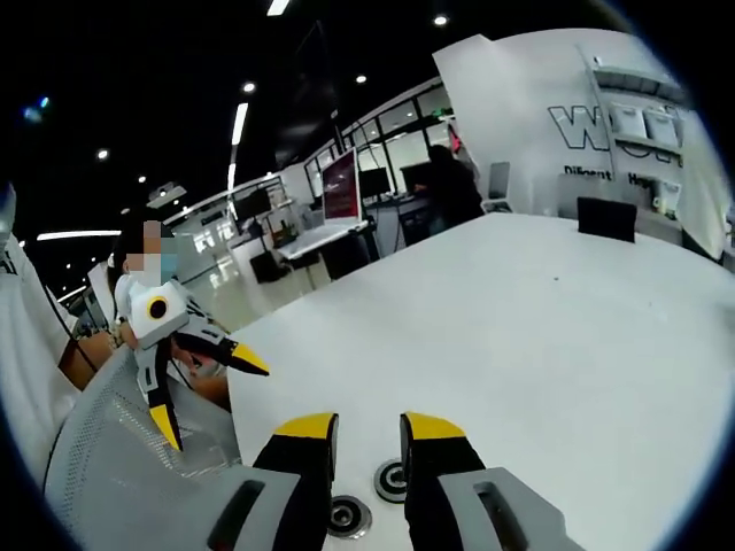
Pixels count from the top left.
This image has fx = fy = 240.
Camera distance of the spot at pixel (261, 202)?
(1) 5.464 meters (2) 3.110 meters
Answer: 2
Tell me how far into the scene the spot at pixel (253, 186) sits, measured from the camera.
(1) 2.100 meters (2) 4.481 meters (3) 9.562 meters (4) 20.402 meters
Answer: 2
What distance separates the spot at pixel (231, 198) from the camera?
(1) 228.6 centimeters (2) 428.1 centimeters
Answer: 2
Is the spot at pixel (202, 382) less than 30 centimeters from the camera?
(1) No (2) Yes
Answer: 1
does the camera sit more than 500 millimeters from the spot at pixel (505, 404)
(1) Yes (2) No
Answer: 2
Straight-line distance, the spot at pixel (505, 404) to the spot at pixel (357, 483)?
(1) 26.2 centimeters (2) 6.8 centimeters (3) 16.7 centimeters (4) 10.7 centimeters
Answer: 3
